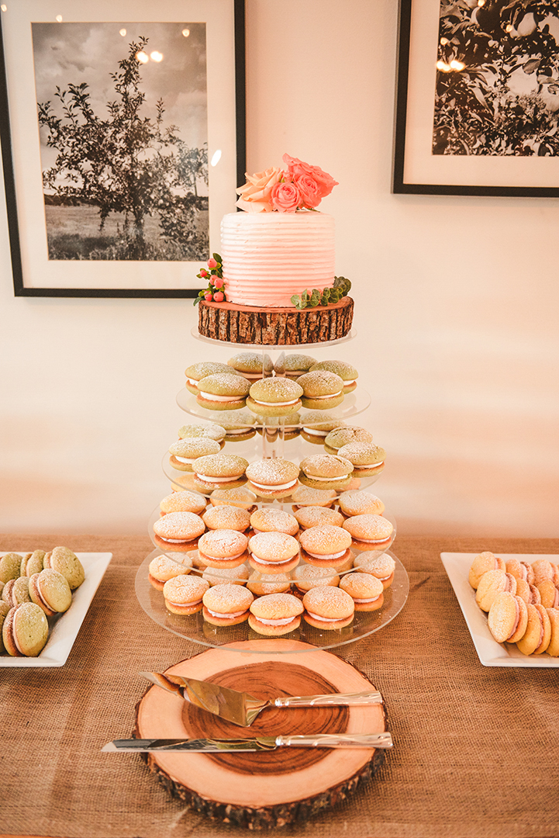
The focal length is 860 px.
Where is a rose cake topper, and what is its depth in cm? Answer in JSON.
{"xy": [285, 188], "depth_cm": 108.4}
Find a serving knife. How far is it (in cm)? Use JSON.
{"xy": [254, 743], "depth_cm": 96.9}
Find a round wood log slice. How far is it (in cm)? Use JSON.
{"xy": [262, 772], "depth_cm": 94.1}
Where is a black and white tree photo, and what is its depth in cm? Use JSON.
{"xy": [124, 140], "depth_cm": 138.7}
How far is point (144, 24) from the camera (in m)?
1.34
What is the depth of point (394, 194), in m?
1.44
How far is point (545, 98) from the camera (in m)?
1.36
